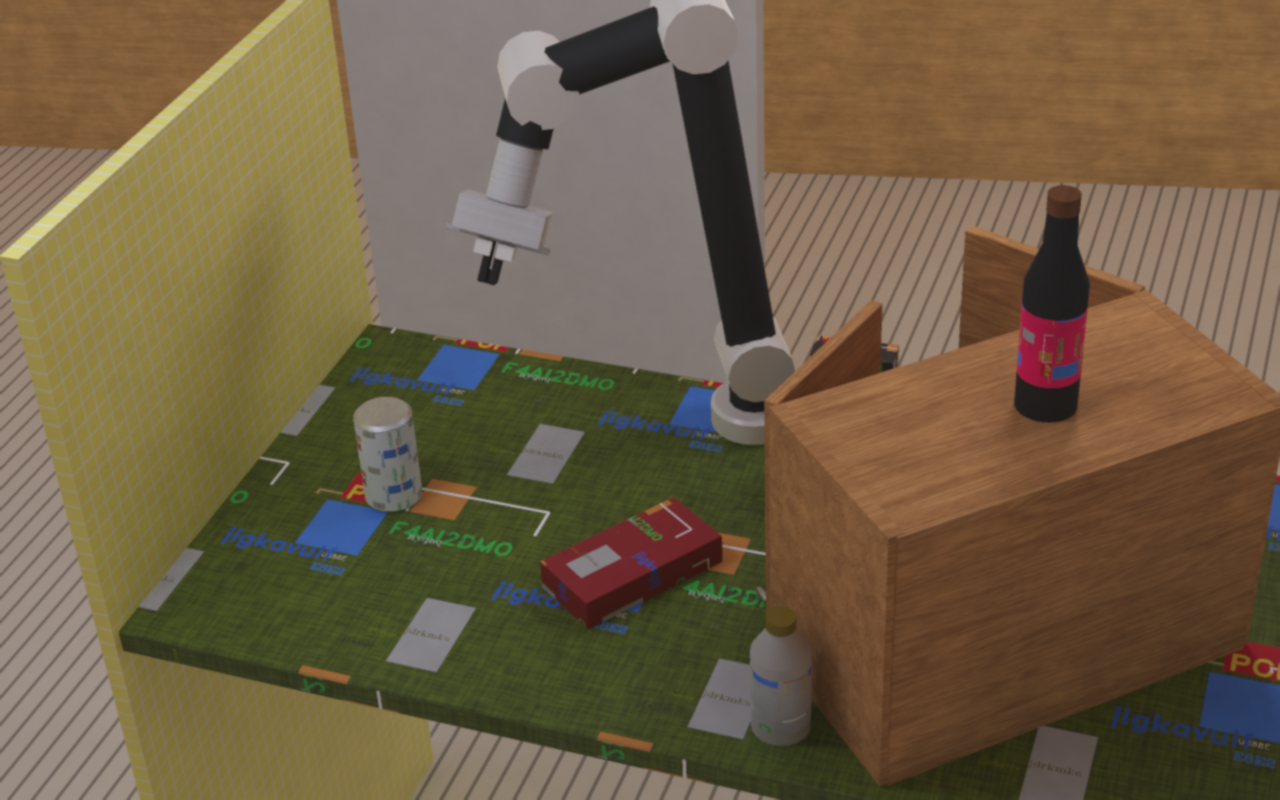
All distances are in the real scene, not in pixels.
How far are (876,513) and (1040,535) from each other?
167 mm

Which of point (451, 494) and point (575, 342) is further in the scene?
point (575, 342)

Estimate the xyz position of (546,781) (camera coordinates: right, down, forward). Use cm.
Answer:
(-14.2, 57.9, 313.9)

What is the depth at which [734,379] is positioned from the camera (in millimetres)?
2401

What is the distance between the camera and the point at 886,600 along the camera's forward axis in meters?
1.864

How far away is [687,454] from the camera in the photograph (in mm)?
2447

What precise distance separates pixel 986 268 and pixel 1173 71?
2.301 meters

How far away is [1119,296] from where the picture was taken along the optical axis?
214.9cm

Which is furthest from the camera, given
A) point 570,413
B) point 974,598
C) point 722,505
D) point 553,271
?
point 553,271

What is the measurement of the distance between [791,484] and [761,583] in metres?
0.285

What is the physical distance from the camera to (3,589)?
356.0cm

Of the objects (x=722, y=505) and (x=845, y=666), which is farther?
(x=722, y=505)

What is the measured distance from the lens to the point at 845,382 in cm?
211.5

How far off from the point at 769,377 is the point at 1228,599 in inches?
23.39

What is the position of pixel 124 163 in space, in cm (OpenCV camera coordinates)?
(-52.1, -23.9, 209.3)

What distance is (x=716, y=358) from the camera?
12.059 feet

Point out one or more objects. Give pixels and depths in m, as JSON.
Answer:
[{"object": "can", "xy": [388, 454], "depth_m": 2.327}, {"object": "box", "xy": [631, 562], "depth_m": 2.231}]

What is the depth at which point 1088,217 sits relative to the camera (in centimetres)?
442.0
